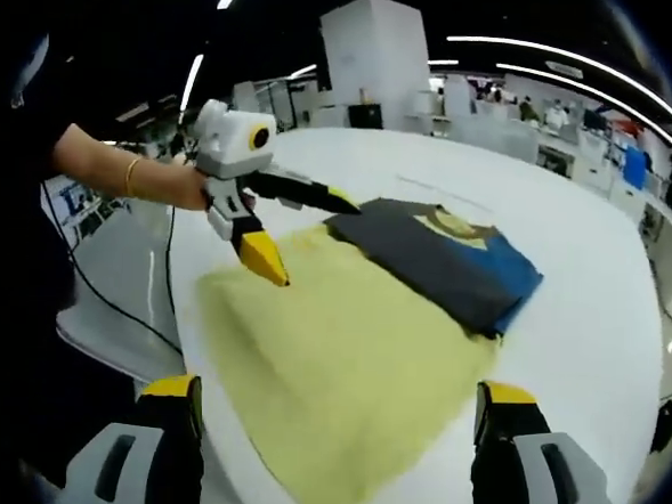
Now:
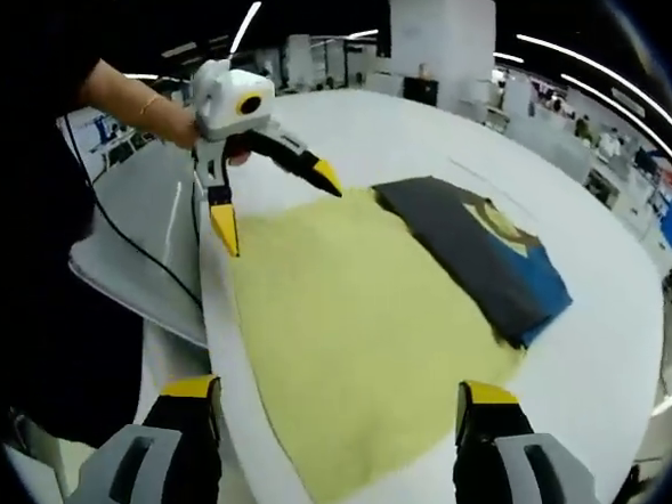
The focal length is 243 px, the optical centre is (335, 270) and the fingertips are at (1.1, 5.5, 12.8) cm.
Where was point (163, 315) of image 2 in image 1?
[152, 374]
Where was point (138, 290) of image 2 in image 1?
[126, 353]
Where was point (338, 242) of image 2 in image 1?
[298, 280]
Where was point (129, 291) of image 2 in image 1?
[117, 354]
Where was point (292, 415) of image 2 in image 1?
[277, 441]
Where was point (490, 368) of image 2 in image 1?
[466, 365]
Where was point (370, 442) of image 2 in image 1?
[361, 456]
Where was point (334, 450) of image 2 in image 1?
[325, 469]
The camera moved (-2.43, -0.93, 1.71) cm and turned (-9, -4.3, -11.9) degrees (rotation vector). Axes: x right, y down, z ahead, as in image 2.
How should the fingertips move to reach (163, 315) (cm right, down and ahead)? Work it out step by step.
Match in image 1: (152, 374)
Lens distortion: too large to triangulate
Estimated depth ≈ 19.3 cm
Right of the camera ≈ -16.9 cm
Down from the camera ≈ 4.4 cm
Offset = (right, down, depth) − fingertips = (-16.9, 4.4, 19.3) − (1.1, 5.5, 12.8) = (-18.0, -1.1, 6.5) cm
Between the fingers? no
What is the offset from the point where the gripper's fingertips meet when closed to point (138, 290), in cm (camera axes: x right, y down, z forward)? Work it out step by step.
Match in image 1: (126, 353)
Lens distortion: too large to triangulate
Estimated depth ≈ 17.6 cm
Right of the camera ≈ -18.9 cm
Down from the camera ≈ 1.8 cm
Offset = (right, down, depth) − fingertips = (-18.9, 1.8, 17.6) − (1.1, 5.5, 12.8) = (-20.0, -3.7, 4.8) cm
Between the fingers? no
